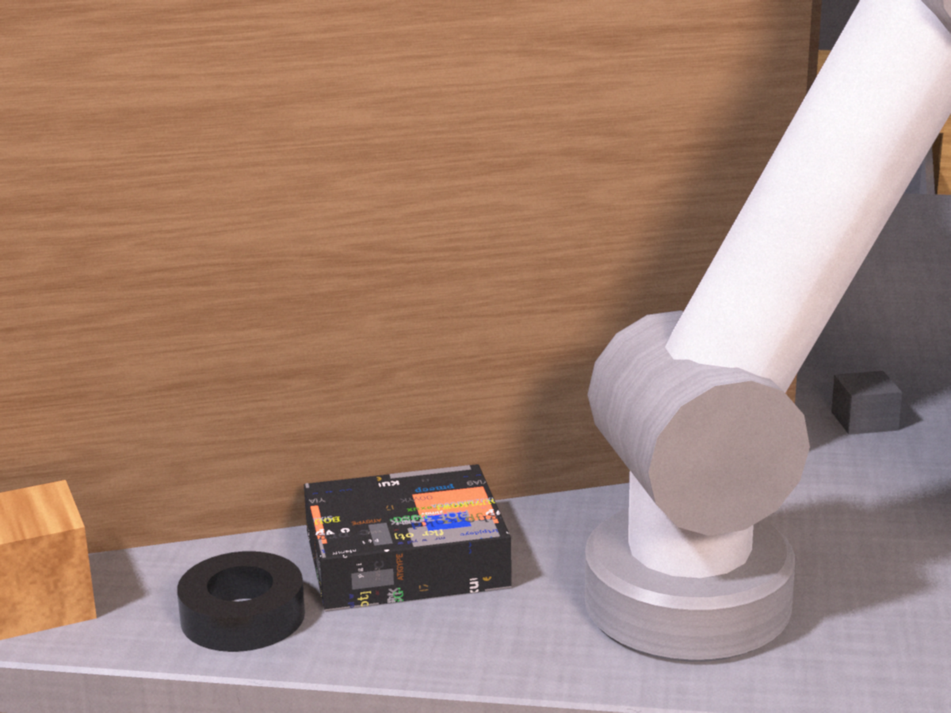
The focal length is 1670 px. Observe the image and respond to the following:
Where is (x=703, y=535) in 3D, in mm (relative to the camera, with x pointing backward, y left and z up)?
(-766, -104, -82)

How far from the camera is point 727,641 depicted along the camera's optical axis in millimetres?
766

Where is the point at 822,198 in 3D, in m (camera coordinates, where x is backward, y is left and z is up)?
(-0.717, -0.149, 0.068)

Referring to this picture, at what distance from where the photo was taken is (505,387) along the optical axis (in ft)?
2.920

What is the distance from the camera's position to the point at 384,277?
84.9 cm

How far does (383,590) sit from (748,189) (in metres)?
0.282

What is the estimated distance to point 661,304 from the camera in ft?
2.925

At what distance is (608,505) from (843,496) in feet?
0.424

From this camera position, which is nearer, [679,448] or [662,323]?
[679,448]

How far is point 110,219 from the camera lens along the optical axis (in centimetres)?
80.4

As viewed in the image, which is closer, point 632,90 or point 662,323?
point 662,323

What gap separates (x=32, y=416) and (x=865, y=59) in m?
0.436

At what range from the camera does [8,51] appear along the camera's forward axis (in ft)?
2.500

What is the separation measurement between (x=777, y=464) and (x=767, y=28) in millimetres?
235

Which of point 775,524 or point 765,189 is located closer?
point 765,189

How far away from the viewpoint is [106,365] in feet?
2.734

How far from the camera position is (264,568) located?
2.690 ft

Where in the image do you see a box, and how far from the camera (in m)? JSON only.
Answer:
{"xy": [406, 537], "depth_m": 0.822}
